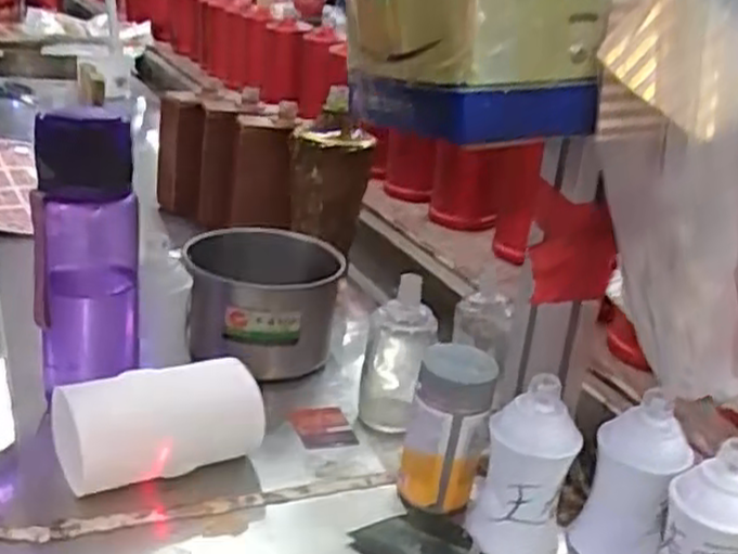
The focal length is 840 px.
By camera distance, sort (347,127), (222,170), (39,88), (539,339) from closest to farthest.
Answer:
(539,339)
(347,127)
(222,170)
(39,88)

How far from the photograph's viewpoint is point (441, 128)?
43.2 cm

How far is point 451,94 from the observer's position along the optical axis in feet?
1.39

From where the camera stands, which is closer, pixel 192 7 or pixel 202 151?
pixel 202 151

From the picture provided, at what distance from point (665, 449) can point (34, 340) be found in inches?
27.23

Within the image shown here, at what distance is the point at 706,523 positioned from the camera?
18.23 inches

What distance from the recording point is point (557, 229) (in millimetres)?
560

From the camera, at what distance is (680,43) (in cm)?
44.0

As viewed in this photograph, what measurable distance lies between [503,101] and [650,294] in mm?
136

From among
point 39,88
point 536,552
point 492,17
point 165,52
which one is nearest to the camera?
point 492,17

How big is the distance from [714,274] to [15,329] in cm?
75.2

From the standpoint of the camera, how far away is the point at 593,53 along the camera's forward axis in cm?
43.9

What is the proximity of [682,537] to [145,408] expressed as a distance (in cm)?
34.1

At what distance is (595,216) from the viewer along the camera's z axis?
540mm

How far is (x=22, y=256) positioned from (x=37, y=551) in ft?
1.63

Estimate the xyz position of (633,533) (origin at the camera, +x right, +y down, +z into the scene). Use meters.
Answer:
(0.164, 0.160, 0.524)

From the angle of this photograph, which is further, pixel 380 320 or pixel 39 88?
pixel 39 88

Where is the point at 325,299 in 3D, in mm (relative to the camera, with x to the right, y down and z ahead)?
(-36, 19, 699)

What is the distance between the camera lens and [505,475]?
1.709 ft

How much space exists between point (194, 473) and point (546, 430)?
243 millimetres

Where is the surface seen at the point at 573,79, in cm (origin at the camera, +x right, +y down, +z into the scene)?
(10.4, -10.0, 43.6)

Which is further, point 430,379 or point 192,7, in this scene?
point 192,7

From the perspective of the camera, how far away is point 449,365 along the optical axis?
1.801ft
